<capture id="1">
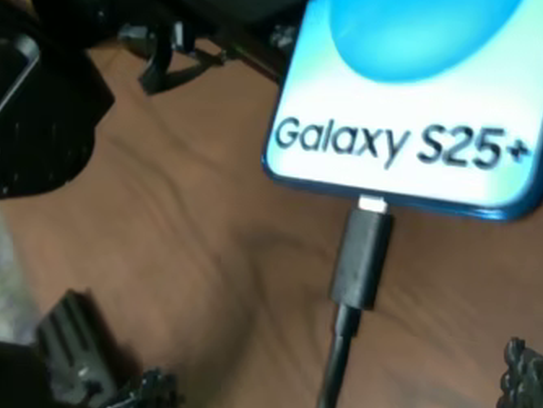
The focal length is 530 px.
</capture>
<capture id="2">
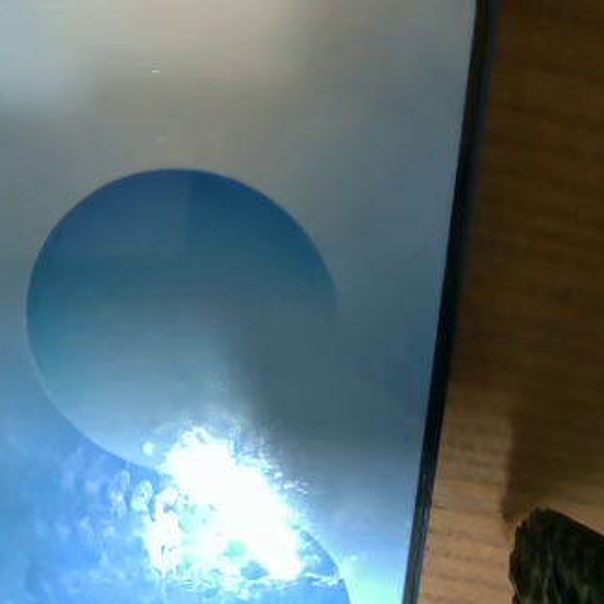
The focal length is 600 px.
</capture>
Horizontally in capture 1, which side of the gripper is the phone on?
right
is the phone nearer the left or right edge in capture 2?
left
